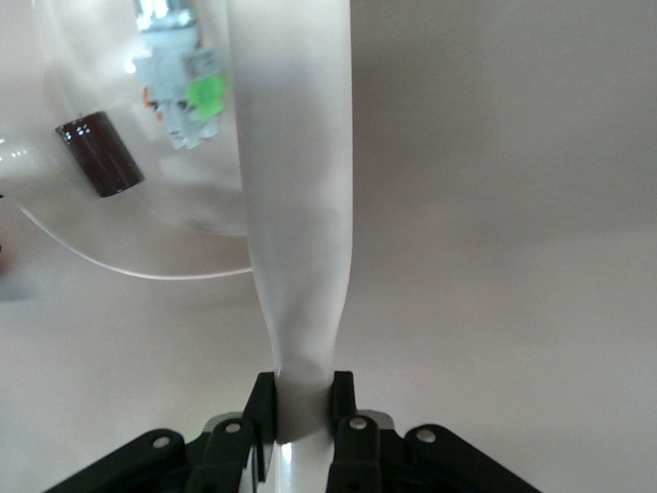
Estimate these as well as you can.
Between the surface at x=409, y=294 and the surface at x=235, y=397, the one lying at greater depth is the surface at x=235, y=397.
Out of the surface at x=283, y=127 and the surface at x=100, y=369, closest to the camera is the surface at x=283, y=127.
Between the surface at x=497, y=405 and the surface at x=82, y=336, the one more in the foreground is the surface at x=497, y=405.
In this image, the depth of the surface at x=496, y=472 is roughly 9 centimetres.
